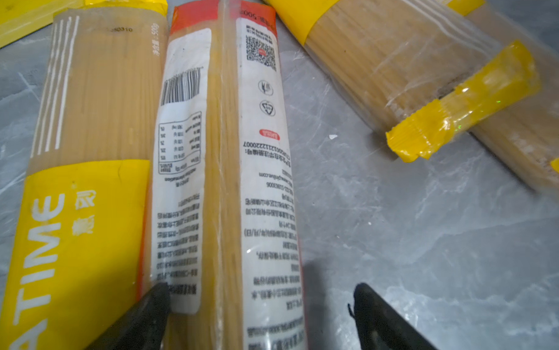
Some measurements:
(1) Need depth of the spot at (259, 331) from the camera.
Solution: 74 millimeters
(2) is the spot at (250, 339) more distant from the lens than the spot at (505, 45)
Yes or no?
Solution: no
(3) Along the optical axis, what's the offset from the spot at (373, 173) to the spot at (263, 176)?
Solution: -43 millimeters
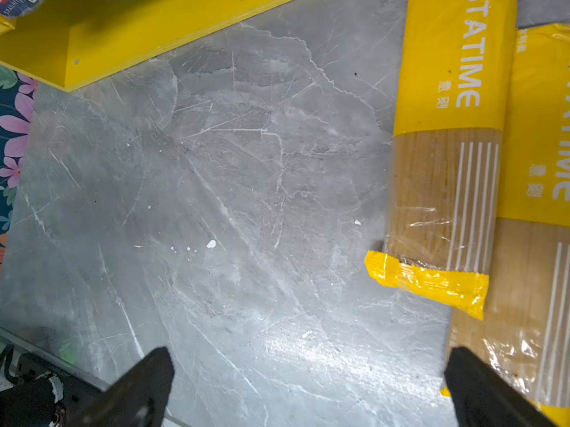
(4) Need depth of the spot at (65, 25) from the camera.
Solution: 515 millimeters
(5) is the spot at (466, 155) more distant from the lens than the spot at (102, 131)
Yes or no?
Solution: no
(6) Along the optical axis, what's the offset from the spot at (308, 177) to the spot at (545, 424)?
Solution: -234 millimeters
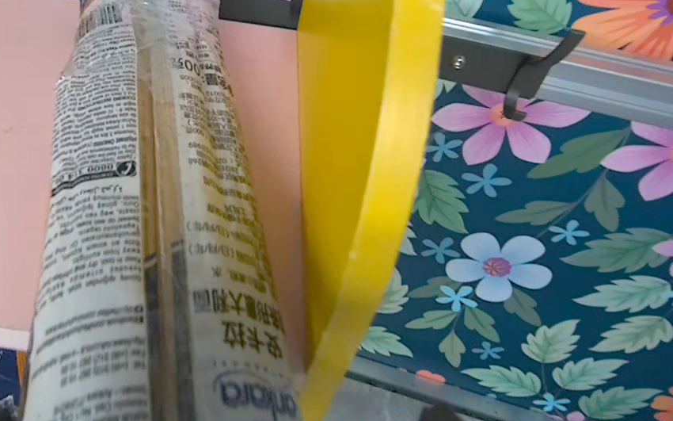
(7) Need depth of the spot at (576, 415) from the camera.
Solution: 703 millimeters
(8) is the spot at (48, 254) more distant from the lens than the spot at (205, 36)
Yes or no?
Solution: no
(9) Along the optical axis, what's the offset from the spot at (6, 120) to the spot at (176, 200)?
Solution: -43 millimeters
